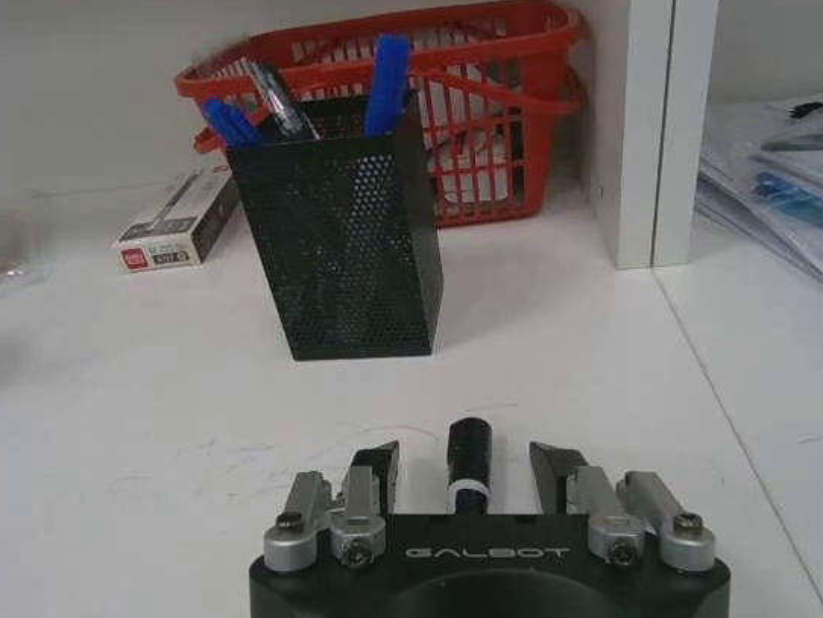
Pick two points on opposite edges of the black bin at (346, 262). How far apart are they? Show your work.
True size ≈ 12.3 cm
Edge pixels: (317, 101), (364, 355)
Apparent size = √((364 - 317)² + (355 - 101)²) = 258 px
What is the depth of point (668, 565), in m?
0.125
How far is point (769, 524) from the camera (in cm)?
18.7
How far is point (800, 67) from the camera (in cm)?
47.3
